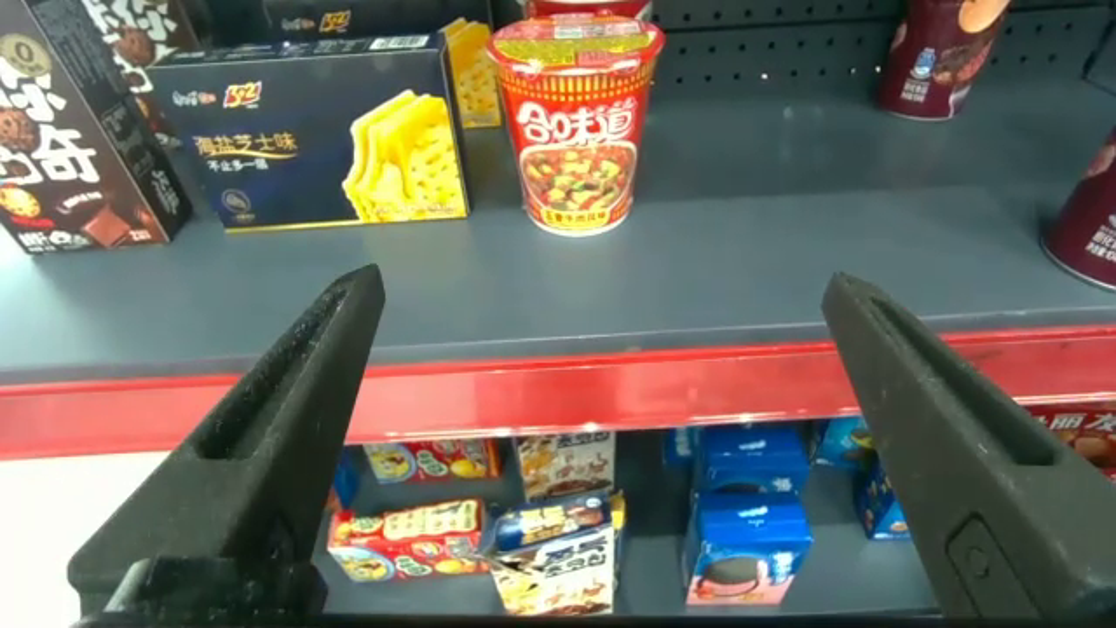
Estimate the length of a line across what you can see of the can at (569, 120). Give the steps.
True size ≈ 7.0 cm
Edges: (506, 108), (640, 135)
Size in pixels = √((640 − 506)² + (135 − 108)²) = 137 px
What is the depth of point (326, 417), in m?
0.096
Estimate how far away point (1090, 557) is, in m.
0.065
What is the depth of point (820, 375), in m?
0.273
